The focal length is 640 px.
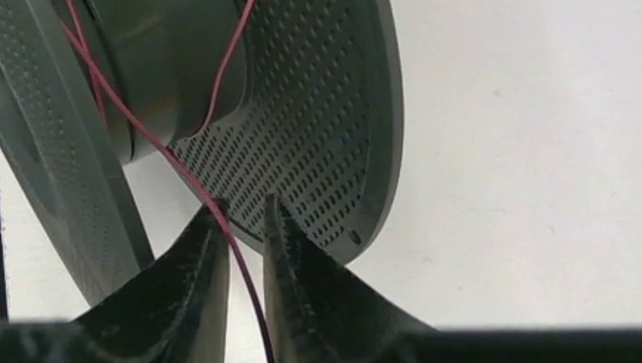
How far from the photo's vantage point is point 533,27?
437 mm

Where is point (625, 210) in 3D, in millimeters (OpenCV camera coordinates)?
(184, 17, 414)

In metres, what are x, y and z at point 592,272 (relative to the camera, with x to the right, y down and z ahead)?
(0.157, 0.052, 0.396)

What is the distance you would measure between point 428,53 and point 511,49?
0.192 feet

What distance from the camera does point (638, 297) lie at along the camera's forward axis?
1.309 ft

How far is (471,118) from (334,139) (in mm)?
264

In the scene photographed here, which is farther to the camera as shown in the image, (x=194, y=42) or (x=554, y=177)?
(x=554, y=177)

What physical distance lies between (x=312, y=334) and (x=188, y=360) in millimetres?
15

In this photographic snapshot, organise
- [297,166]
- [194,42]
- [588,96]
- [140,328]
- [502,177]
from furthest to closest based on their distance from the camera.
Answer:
[588,96] > [502,177] > [297,166] > [194,42] > [140,328]

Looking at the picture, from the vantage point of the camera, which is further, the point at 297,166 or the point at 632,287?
the point at 632,287

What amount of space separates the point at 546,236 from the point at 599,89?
0.371ft

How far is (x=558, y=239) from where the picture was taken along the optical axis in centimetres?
39.7

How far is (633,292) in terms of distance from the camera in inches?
15.71

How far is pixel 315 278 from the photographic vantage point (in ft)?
0.316

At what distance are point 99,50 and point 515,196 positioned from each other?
1.008 ft

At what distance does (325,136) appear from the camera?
0.527 feet

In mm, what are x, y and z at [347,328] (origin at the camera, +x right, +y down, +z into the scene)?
(3, 17, 77)

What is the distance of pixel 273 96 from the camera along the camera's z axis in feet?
0.557

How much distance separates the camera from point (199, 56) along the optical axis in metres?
0.161

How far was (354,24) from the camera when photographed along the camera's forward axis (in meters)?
0.130

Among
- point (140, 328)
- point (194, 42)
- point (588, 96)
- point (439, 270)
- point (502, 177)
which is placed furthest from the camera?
point (588, 96)

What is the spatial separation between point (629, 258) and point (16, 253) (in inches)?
13.81

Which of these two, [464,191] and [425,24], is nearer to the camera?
[464,191]
